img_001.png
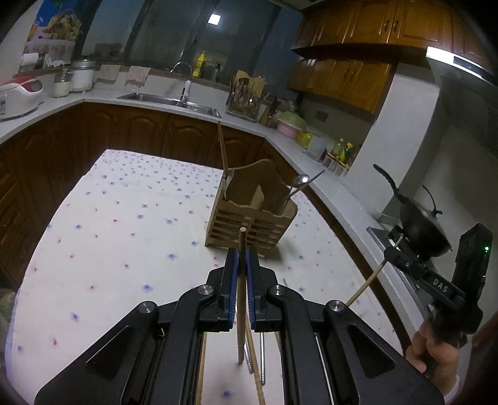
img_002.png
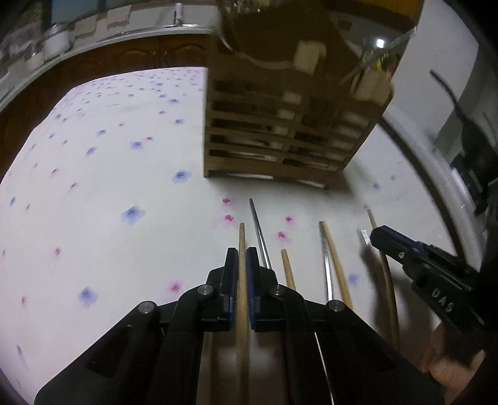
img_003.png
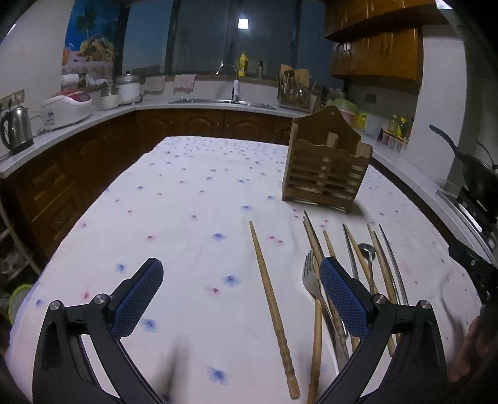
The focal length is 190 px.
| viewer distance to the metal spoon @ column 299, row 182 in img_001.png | 37.7 centimetres |
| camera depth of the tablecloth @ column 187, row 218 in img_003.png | 27.8 centimetres |
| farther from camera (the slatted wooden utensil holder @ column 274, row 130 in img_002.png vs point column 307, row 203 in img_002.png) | point column 307, row 203 in img_002.png |
